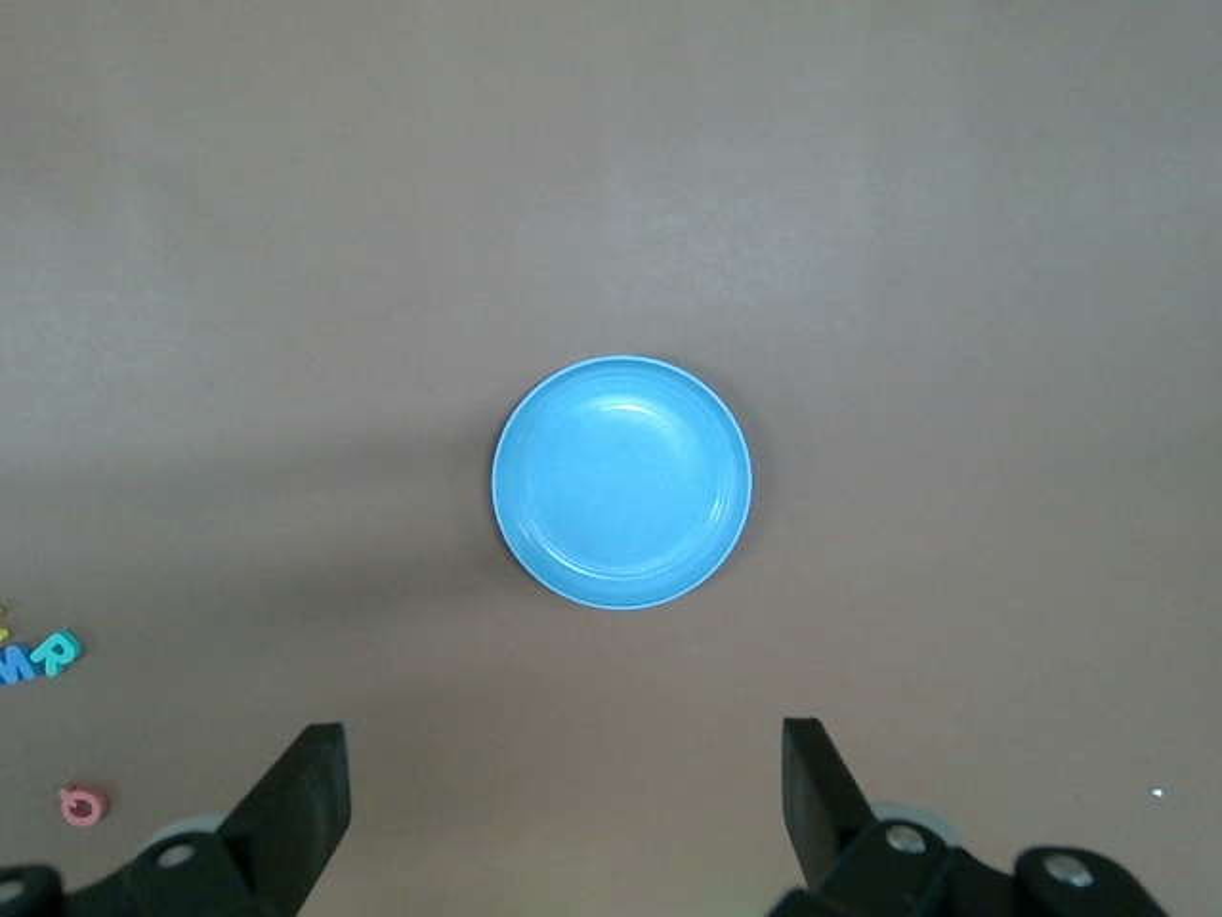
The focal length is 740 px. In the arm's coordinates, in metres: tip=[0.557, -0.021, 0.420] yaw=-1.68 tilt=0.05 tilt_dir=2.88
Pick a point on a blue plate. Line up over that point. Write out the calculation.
Blue plate: at (621, 467)
Where the gripper would land: (600, 449)
Error right in the picture ≈ 0.017 m
Error up in the picture ≈ -0.014 m
Picture right, in the arm's axes = (cos(yaw), sin(yaw)) = (cos(-1.68), sin(-1.68)) = (-0.109, -0.994)
Picture up, in the arm's axes = (-sin(yaw), cos(yaw)) = (0.994, -0.109)
Move = error right × picture right + error up × picture up = 0.017 × (-0.109, -0.994) + (-0.014) × (0.994, -0.109) = (-0.016, -0.015) m
Goal = tip + move = (0.557, -0.021) + (-0.016, -0.015) = (0.541, -0.036) m
Distance to move = √((-0.016)² + (-0.015)²) = 0.022 m
Already lined up (within 0.02 m)? 0.022 ≥ 0.02, so no
